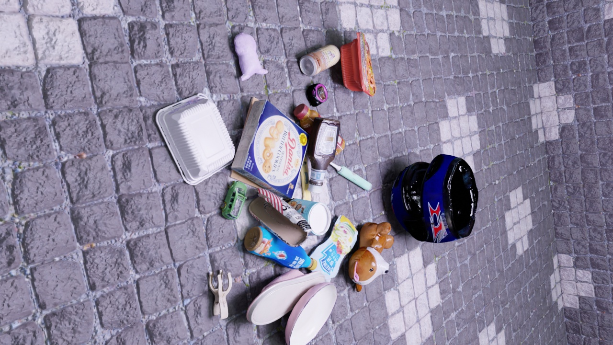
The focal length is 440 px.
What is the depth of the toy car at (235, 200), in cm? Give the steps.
Opposite edges: (240, 181), (228, 219)
Physical size ≈ 9.1 cm
Size in the image = √((240 - 228)² + (219 - 181)²) = 40 px
Depth = focal length × physical size / size in the image = 440 × 9.1 / 40 = 100.1 cm
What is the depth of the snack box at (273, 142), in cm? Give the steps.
Opposite edges: (280, 110), (257, 185)
Physical size ≈ 18.7 cm
Size in the image = √((280 - 257)² + (185 - 110)²) = 78 px
Depth = focal length × physical size / size in the image = 440 × 18.7 / 78 = 105.5 cm
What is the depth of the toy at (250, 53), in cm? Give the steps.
Opposite edges: (240, 33), (253, 75)
Physical size ≈ 10.6 cm
Size in the image = √((253 - 240)² + (75 - 33)²) = 44 px
Depth = focal length × physical size / size in the image = 440 × 10.6 / 44 = 106.0 cm
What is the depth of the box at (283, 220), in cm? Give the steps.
Opposite edges: (254, 198), (305, 241)
Physical size ≈ 15.4 cm
Size in the image = √((305 - 254)² + (241 - 198)²) = 67 px
Depth = focal length × physical size / size in the image = 440 × 15.4 / 67 = 101.1 cm
